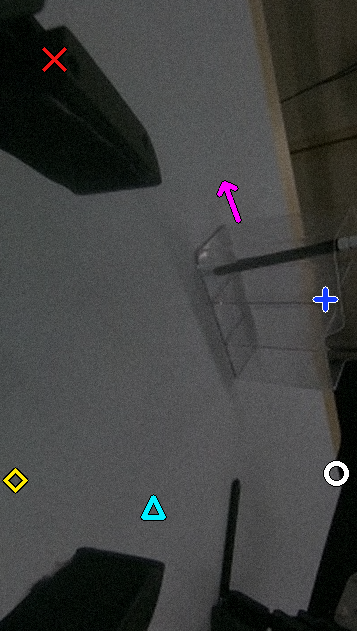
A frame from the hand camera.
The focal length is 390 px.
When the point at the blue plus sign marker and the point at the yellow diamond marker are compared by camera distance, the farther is the point at the blue plus sign marker.
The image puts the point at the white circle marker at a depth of 63.4cm.
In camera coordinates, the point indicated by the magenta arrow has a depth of 32.5cm.
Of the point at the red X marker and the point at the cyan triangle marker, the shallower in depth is the point at the red X marker.
